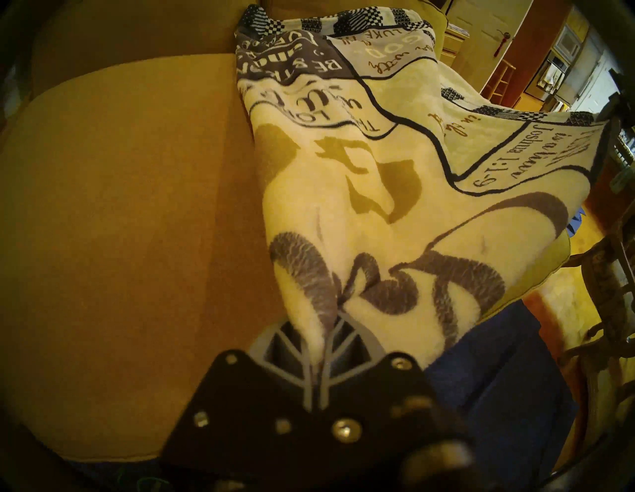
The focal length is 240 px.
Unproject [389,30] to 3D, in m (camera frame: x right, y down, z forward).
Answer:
(0.188, -0.564, 0.538)

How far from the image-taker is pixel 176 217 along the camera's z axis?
23.8 cm

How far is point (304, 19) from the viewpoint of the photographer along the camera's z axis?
0.50m

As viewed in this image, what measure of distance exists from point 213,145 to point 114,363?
0.27m

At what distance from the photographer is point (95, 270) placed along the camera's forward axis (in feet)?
0.62

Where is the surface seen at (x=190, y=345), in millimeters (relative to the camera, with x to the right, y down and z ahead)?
(-103, 81, 186)

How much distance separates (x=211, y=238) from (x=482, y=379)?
1.17 metres

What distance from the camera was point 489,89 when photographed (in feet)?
8.33

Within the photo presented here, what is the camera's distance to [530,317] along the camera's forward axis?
1095 mm

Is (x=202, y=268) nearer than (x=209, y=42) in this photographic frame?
Yes

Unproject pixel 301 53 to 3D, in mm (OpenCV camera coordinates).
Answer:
(-29, -366, 412)

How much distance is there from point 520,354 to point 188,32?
5.504ft

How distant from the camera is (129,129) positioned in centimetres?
28.2

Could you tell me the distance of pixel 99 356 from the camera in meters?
0.16

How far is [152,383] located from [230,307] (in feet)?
0.28

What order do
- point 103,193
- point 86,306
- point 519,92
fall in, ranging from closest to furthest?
1. point 86,306
2. point 103,193
3. point 519,92

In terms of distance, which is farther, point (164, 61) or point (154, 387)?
point (164, 61)

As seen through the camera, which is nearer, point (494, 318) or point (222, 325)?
point (222, 325)

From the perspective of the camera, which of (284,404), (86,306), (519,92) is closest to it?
(284,404)

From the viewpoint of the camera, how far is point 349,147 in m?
0.27

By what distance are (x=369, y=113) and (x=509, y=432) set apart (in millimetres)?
1312

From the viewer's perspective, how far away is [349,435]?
0.05 metres

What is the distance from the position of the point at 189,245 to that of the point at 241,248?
0.05 metres
